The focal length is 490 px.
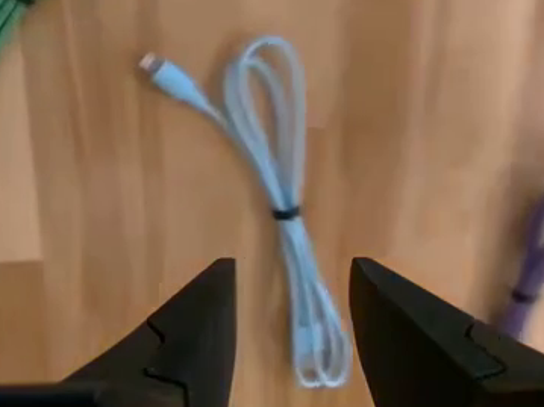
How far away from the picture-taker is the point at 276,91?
0.217 metres

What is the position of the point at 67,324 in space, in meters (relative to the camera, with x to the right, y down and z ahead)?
(-0.097, 0.058, 0.230)

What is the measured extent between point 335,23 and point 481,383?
18.4 cm

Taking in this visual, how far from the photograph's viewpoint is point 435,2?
0.220 m

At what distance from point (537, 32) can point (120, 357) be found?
0.248 meters

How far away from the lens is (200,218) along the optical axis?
22.8 cm

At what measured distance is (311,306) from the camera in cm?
24.5

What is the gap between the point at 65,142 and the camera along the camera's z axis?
8.03 inches

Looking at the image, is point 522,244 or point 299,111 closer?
point 299,111

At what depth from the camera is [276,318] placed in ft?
0.832

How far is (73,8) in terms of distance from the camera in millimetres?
189

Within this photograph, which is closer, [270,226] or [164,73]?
[164,73]

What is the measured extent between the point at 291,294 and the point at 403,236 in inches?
2.55

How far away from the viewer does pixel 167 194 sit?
0.724ft

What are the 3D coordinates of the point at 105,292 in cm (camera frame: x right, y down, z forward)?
(-7.9, 4.2, 22.9)

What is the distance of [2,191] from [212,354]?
170 millimetres

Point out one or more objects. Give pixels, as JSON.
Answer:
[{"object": "thin looped light-blue cable", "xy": [281, 208]}]

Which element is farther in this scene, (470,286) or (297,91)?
(470,286)
